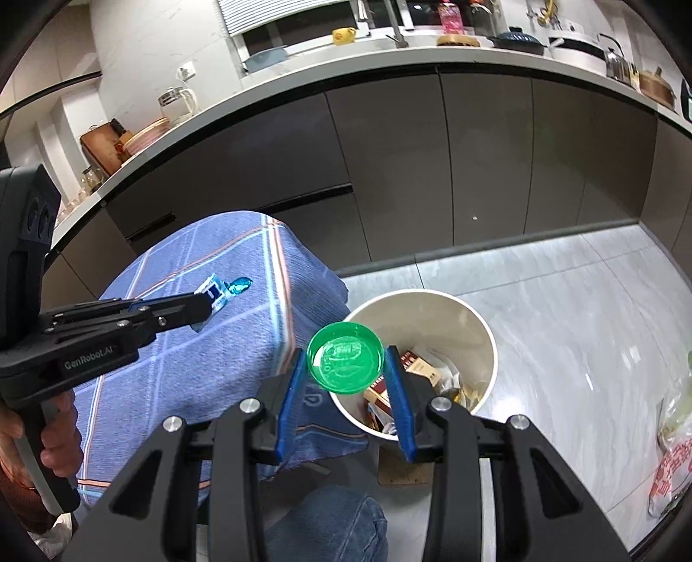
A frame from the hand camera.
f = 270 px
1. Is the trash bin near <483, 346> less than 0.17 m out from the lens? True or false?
false
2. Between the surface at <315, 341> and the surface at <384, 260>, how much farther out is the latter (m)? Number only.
0.914
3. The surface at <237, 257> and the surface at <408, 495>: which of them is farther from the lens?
surface at <408, 495>
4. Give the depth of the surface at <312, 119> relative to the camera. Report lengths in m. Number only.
0.649
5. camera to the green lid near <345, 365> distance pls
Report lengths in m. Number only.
0.122
